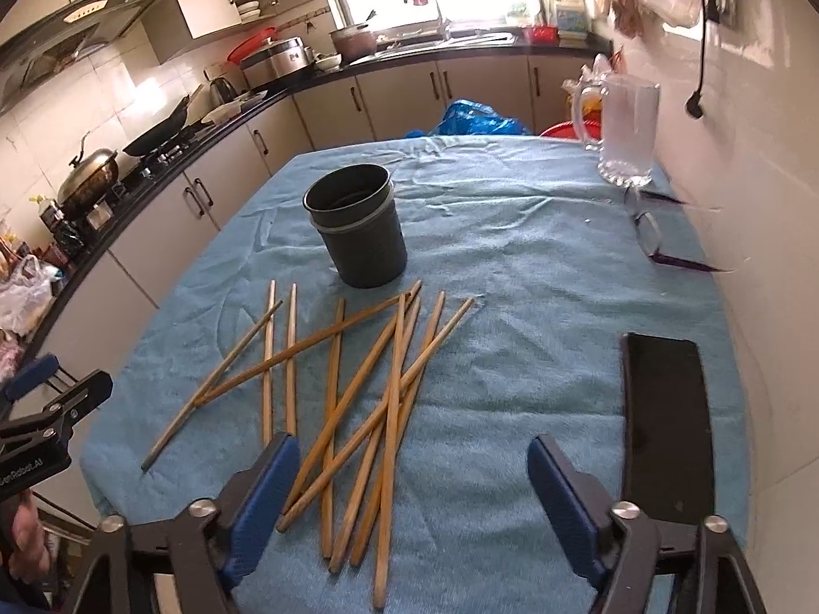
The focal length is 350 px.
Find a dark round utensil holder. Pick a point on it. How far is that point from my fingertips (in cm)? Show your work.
Where the fingertips would meet: at (415, 439), depth: about 12.9 cm
Dark round utensil holder: at (366, 247), depth: about 30.2 cm
Forward = object depth - fingertip depth = 30.2 - 12.9 = 17.3 cm
Right of the fingertips: about -4.2 cm
Down from the fingertips: about -12.2 cm
Total distance = sqrt(forward^2 + right^2 + down^2) = sqrt(17.3^2 + (-4.2)^2 + (-12.2)^2) = 21.6 cm
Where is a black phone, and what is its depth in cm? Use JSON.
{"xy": [669, 465], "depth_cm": 17.7}
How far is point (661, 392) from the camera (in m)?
0.208
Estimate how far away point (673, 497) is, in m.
0.163
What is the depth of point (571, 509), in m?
0.077
